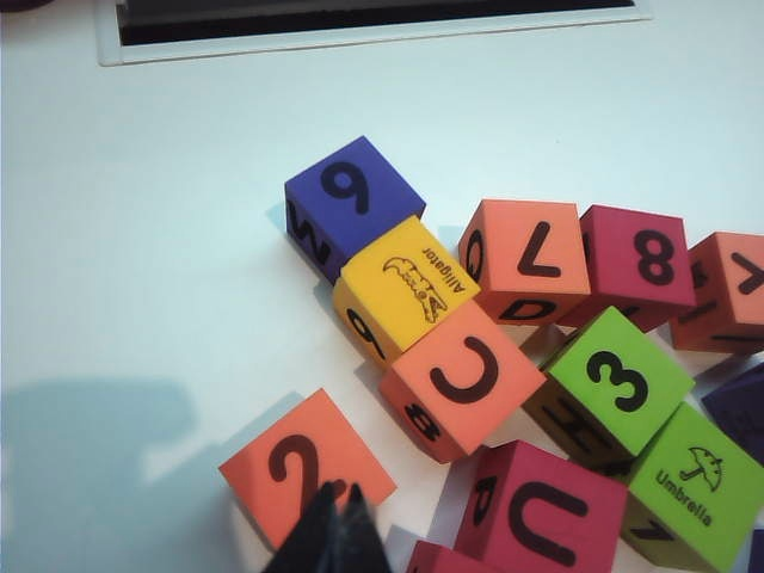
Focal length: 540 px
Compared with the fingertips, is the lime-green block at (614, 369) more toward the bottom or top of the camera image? top
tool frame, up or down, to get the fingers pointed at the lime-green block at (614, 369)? down
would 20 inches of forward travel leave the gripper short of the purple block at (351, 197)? no
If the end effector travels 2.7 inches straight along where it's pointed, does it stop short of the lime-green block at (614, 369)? yes
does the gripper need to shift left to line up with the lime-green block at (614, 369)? no
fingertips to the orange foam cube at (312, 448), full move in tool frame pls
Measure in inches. left 0.9 inches; down 3.2 inches; forward 3.7 inches
